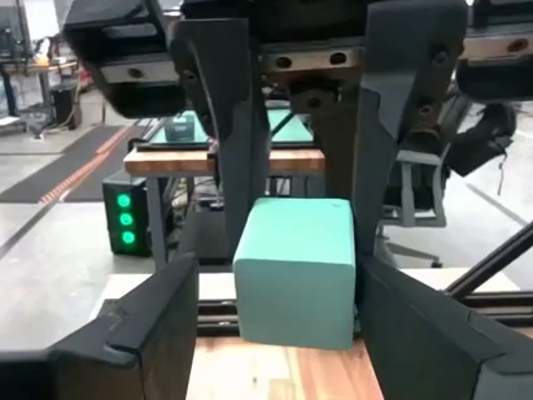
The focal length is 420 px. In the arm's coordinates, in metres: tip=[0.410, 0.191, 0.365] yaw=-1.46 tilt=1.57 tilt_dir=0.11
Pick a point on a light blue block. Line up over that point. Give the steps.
Light blue block: pixel (295, 251)
Going straight down, the gripper lands at: (289, 277)
Offset right in the image: about 0.001 m
Offset up in the image: about 0.001 m
Image right, in the arm's axes = (cos(yaw), sin(yaw)) = (cos(-1.46), sin(-1.46)) = (0.111, -0.994)
Image up, in the arm's axes = (-sin(yaw), cos(yaw)) = (0.994, 0.111)
Move = offset right * image right + offset up * image up = 0.001 * (0.111, -0.994) + 0.001 * (0.994, 0.111) = (0.001, -0.001) m
Goal = tip + move = (0.410, 0.191) + (0.001, -0.001) = (0.411, 0.190) m
Length of the move = sqrt(0.001^2 + (-0.001)^2) = 0.001 m
Lined up to begin with (within 0.02 m)? 0.001 < 0.02, so yes
